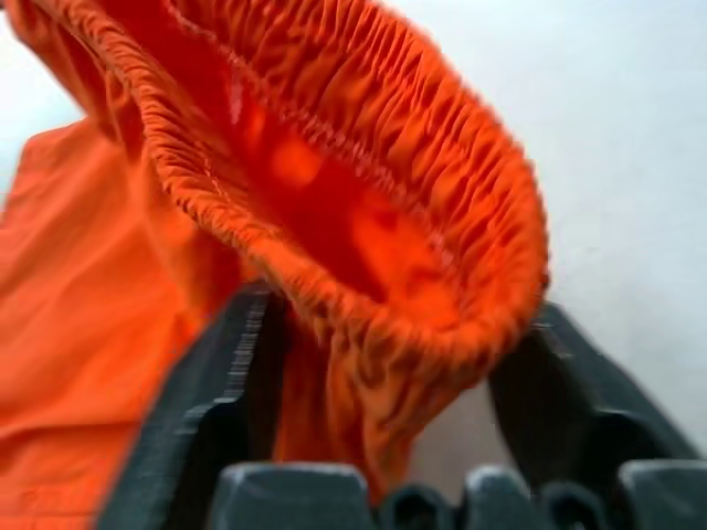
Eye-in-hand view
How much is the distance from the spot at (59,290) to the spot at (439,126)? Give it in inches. 7.1
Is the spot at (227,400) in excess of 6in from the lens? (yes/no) No
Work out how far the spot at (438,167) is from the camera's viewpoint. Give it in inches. 3.6
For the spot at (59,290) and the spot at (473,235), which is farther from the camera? spot at (59,290)
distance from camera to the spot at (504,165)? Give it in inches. 3.0
